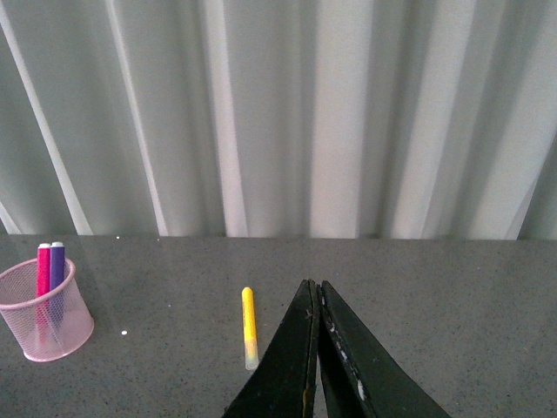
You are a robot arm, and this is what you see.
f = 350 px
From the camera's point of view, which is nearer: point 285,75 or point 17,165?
Point 285,75.

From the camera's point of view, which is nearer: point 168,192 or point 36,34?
Point 36,34.

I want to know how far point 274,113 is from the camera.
Roughly 56.4 cm.

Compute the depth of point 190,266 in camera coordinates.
Roughly 58.4 cm.

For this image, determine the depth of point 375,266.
Roughly 57.4 cm.

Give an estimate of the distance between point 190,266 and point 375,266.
Roughly 31.0 cm.

